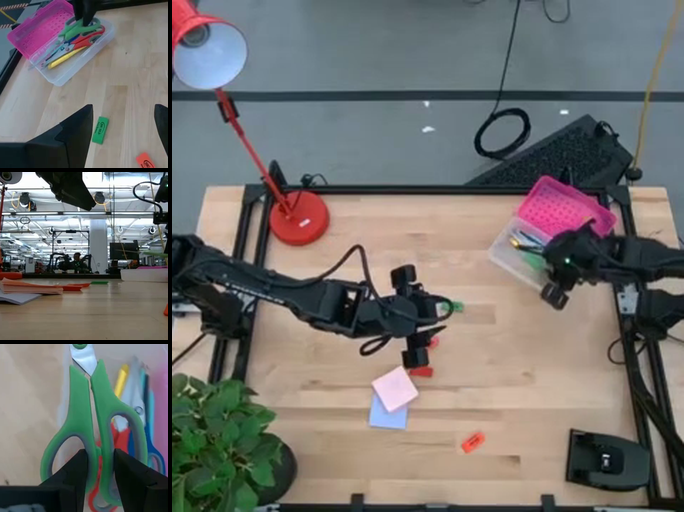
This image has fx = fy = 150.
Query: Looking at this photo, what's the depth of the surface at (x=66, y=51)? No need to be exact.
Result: 42 cm
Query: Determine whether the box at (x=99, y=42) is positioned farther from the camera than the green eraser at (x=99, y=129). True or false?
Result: True
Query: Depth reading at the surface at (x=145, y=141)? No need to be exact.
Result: 25 cm
